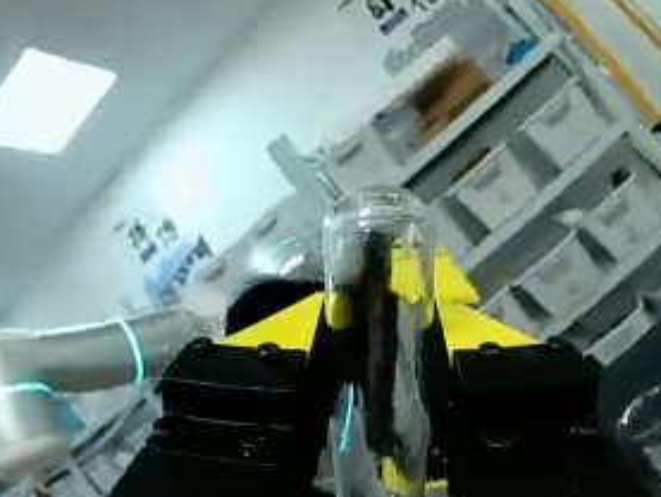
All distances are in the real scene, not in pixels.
line length the spot at (480, 204) to the spot at (320, 197): 2.0 feet
sensor-to-spot at (320, 197) distance: 6.6 feet
farther target (the spot at (373, 115), the spot at (332, 103)): the spot at (332, 103)
the spot at (22, 211) distance from lens: 9.1 feet
depth of the spot at (659, 10): 6.0 feet
camera depth of the spot at (70, 481): 9.9 feet
point-to-point distance the spot at (22, 211)–the spot at (332, 103): 6.8 feet
depth to the spot at (480, 204): 5.9 feet
